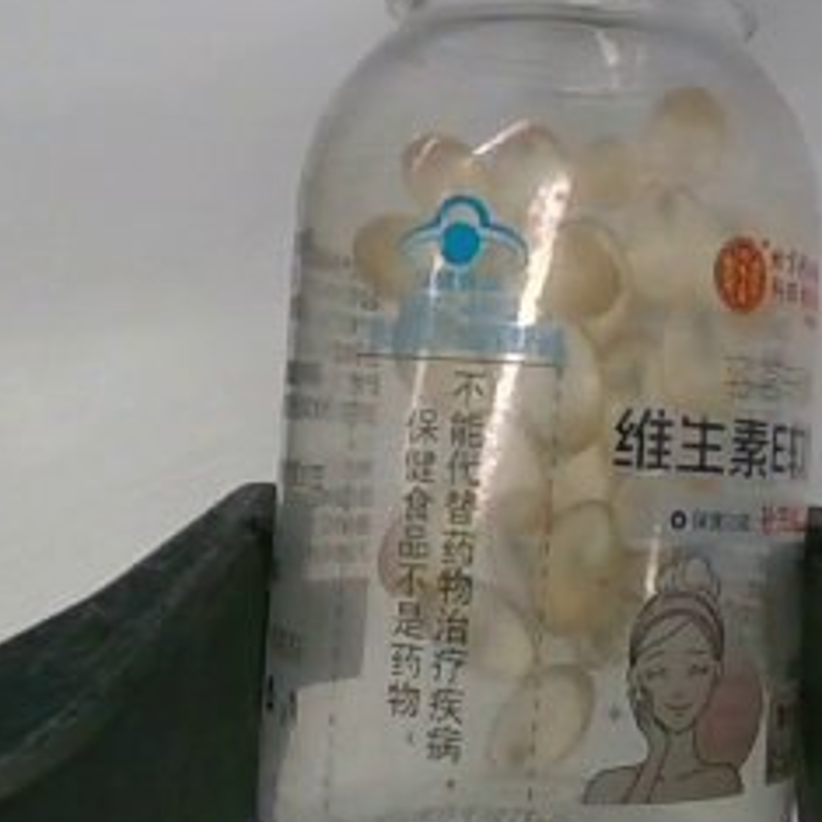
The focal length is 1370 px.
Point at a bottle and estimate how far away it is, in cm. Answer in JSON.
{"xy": [533, 645], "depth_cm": 10.5}
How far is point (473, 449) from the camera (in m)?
0.106
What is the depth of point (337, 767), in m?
0.110
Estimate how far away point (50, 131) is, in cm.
38.7
